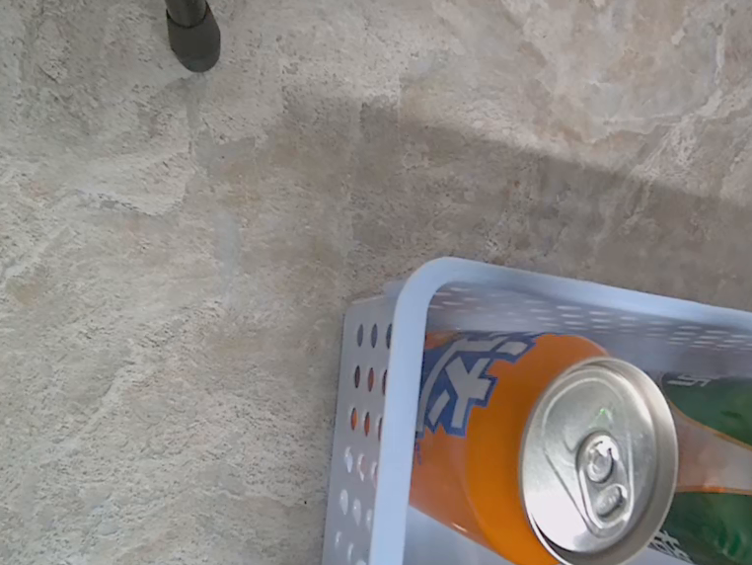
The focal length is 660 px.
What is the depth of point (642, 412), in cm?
18.5
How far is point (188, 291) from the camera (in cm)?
24.8
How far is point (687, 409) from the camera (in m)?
0.223
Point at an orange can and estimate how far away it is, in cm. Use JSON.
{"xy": [547, 426], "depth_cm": 17.4}
